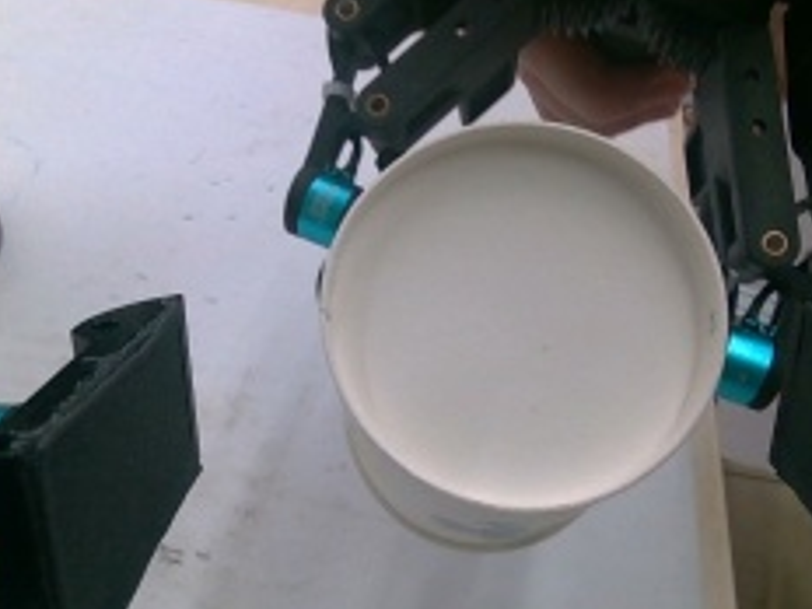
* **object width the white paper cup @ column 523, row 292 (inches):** 2.1
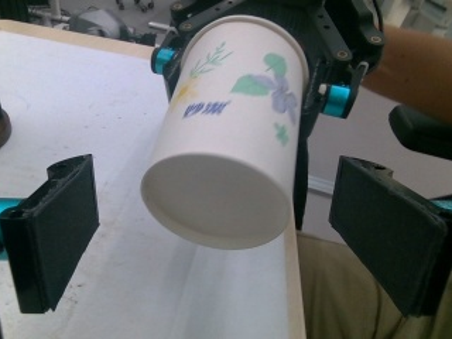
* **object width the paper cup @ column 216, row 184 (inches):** 2.0
